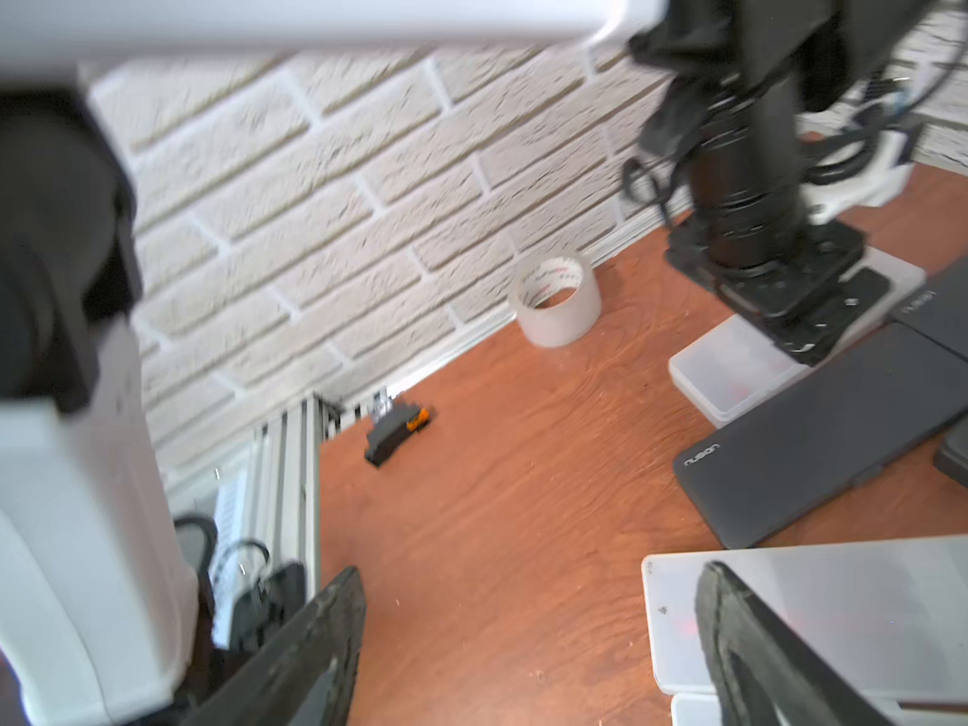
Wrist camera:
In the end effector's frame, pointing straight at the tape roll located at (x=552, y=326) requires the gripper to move down.
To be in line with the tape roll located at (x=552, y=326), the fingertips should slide 1.5 centimeters to the right.
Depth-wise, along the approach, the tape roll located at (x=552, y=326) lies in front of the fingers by 34.0 centimeters.
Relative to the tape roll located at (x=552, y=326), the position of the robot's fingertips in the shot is lower.
